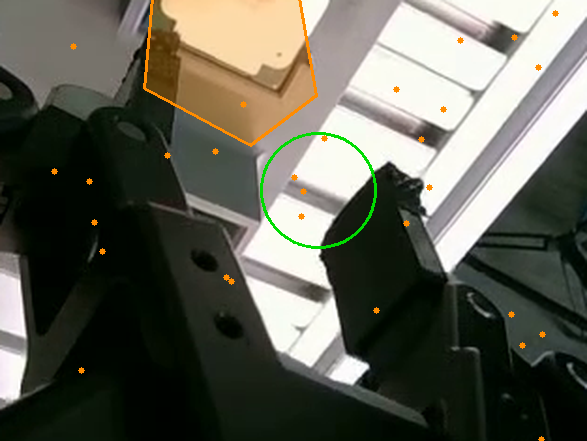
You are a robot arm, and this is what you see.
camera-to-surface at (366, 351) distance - 133 mm
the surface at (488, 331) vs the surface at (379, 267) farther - the surface at (379, 267)
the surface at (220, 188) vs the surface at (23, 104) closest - the surface at (23, 104)
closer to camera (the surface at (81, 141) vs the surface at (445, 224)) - the surface at (81, 141)
